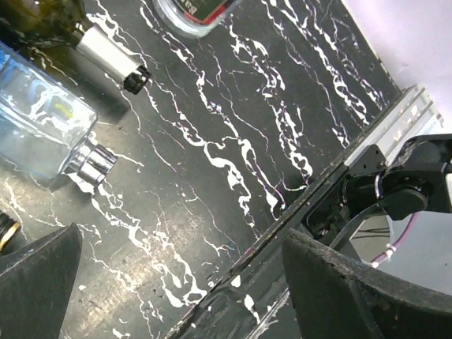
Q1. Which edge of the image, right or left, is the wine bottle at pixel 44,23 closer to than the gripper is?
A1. left

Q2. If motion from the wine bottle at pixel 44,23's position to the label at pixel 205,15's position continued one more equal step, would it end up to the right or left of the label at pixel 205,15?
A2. right

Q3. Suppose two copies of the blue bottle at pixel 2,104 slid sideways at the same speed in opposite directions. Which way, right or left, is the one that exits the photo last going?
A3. right

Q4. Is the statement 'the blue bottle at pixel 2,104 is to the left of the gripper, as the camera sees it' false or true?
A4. true

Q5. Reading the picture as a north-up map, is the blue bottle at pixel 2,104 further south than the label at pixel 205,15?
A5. yes

